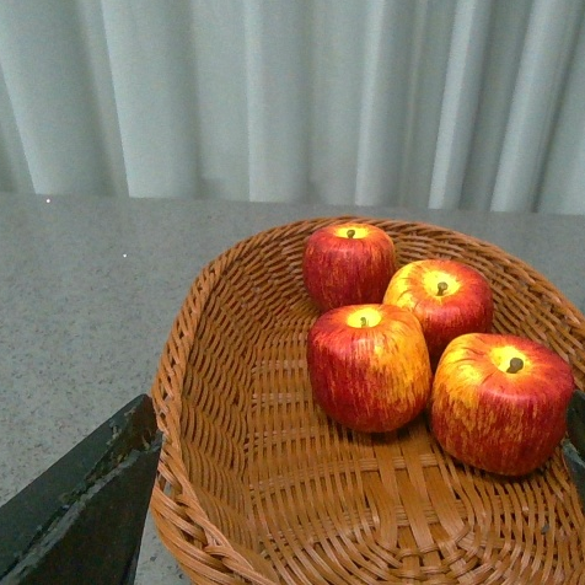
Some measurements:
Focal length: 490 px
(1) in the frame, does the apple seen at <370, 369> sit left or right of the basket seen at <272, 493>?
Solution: Right.
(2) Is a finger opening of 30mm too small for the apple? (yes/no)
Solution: Yes.
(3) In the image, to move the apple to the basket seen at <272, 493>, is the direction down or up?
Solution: Down.
